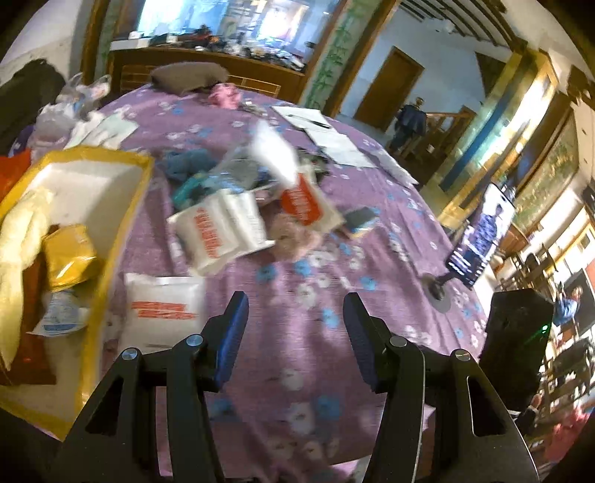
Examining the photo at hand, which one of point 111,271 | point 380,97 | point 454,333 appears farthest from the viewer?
point 380,97

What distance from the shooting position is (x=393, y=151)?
9.463 feet

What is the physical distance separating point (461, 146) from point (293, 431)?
2.50m

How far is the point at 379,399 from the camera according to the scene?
17.2 centimetres

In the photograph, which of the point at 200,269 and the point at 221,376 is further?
the point at 200,269

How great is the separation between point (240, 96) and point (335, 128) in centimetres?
32.6

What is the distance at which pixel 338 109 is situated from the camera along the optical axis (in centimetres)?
122.1

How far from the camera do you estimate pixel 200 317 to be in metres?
0.17

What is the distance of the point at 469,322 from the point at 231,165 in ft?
1.50

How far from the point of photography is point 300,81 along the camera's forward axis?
3.441 feet

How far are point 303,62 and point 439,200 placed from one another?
1.77 metres

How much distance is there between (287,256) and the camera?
0.759 ft

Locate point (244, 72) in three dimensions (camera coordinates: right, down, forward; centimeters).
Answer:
(-26.6, -89.7, 93.9)

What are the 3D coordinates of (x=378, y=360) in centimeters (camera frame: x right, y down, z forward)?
(2.9, 4.1, 6.9)

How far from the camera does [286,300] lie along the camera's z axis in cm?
22.1

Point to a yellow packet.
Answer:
[69, 256]

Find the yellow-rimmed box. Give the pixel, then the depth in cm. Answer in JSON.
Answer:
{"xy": [107, 164], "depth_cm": 20.2}

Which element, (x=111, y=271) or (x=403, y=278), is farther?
(x=403, y=278)

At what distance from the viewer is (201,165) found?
0.28 metres

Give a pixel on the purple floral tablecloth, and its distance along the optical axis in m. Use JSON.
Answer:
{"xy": [297, 371], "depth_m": 0.171}
